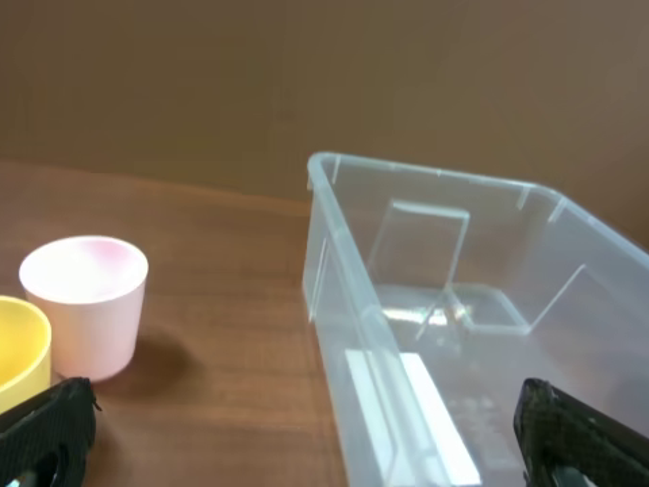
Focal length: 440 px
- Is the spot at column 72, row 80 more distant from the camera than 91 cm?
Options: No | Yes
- No
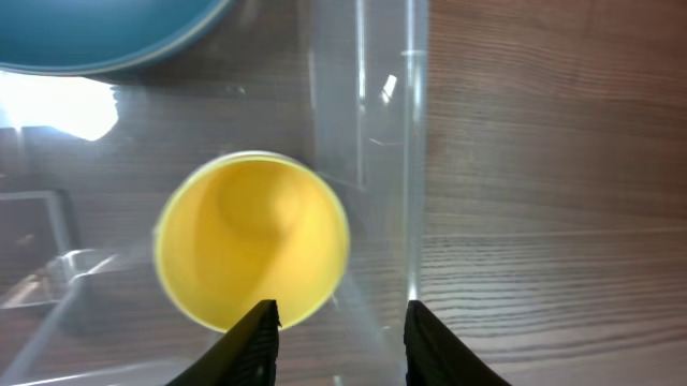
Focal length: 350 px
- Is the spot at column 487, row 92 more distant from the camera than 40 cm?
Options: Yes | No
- No
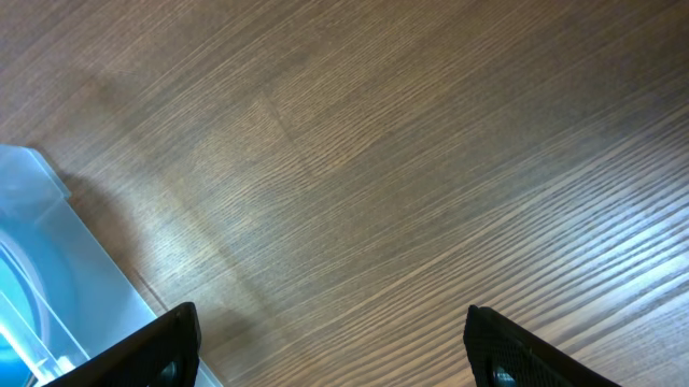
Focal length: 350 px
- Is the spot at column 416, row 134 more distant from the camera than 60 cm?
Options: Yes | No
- No
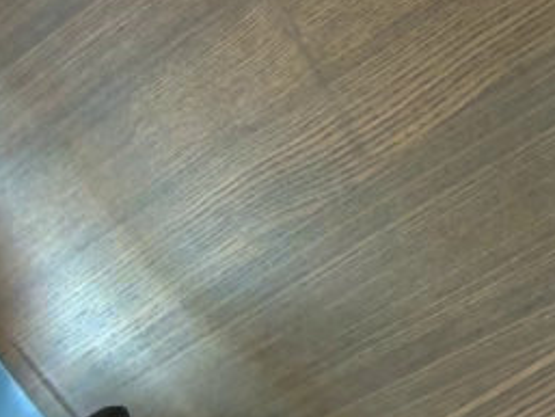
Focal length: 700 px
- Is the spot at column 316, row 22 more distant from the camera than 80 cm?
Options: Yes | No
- No
